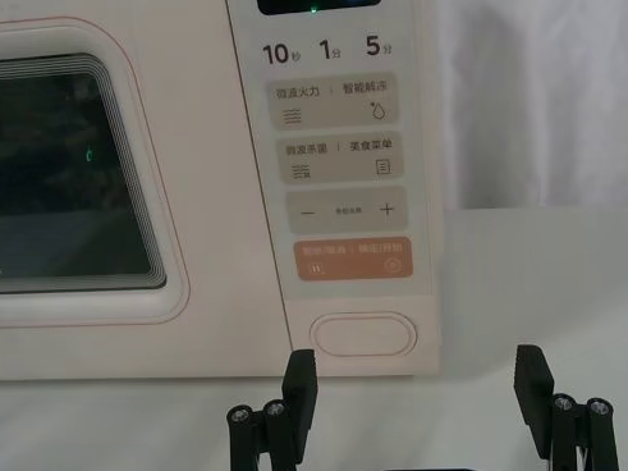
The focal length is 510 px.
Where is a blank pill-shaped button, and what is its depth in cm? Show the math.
Position in the image: (363, 337)
Edge pixels: (311, 336), (416, 333)
Size in pixels = sqrt((416 - 311)^2 + (336 - 333)^2) = 105 px
Real size ≈ 5.7 cm
Distance = focal length * real size / size in pixels = 510 * 5.7 / 105 = 27.7 cm
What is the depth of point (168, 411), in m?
0.284
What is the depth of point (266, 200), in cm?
24.4
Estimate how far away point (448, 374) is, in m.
0.297
